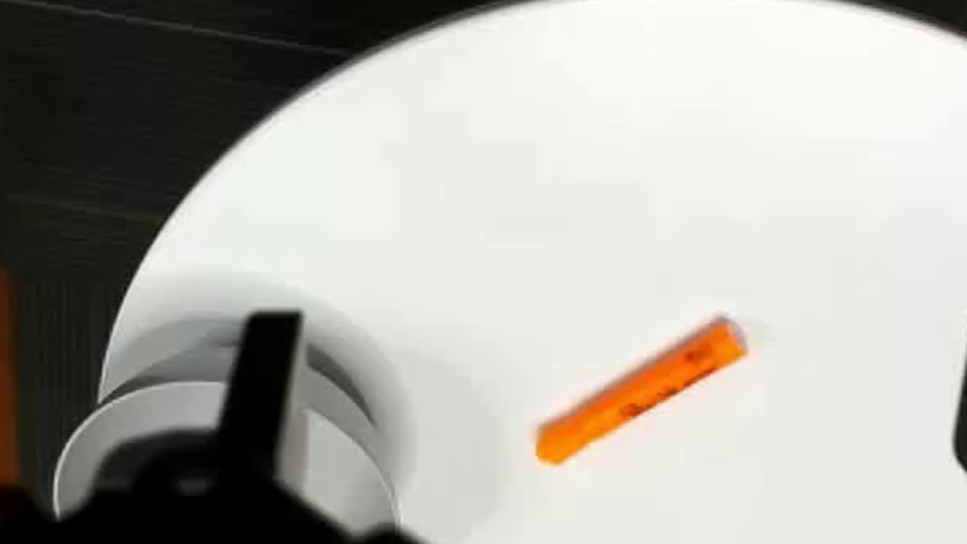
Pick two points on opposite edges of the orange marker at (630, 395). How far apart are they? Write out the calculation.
True size ≈ 11.6 cm
Opposite edges: (537, 450), (739, 332)
Size in the image = √((739 − 537)² + (450 − 332)²) = 234 px
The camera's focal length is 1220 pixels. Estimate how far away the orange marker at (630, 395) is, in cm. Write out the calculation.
Distance from the camera = focal length × true size / size in the image = 1220 × 11.6 / 234 = 60.5 cm
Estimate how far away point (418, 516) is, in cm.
66.9
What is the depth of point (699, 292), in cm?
57.5
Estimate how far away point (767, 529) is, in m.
0.64
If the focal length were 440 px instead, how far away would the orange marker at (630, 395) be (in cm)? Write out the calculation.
Distance from the camera = focal length × true size / size in the image = 440 × 11.6 / 234 = 21.8 cm
